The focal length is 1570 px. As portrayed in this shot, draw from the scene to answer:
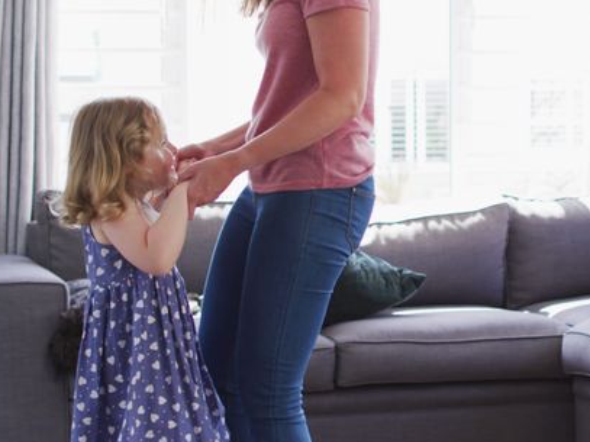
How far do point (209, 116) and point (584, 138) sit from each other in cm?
142

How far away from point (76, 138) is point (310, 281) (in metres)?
0.58

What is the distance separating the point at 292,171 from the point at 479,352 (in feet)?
6.20

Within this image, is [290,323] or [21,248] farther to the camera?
[21,248]

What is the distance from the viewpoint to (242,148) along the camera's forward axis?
2784 millimetres

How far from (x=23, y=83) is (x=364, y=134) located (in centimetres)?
260

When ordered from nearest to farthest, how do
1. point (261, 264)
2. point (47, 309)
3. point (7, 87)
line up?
point (261, 264)
point (47, 309)
point (7, 87)

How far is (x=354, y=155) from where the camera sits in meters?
2.84

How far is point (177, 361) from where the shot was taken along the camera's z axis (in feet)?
9.81

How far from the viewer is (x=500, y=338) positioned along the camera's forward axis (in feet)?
15.1

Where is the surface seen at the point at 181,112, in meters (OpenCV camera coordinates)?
(-0.39, -0.38, 5.61)

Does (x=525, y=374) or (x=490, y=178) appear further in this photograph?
(x=490, y=178)

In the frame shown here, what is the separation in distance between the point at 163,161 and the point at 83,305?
140cm

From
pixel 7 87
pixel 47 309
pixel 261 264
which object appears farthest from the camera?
pixel 7 87

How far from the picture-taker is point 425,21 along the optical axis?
5830 mm

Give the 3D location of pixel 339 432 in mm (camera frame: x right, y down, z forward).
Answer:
(129, 608, 4532)

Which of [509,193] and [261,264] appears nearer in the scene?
[261,264]

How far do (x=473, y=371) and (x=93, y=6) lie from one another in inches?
77.0

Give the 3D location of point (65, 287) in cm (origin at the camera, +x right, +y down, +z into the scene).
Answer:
(-62, 18, 440)

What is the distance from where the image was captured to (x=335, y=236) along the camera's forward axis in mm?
2847

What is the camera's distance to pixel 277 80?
2892mm

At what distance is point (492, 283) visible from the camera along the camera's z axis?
5.14 m

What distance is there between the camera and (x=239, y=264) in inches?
117
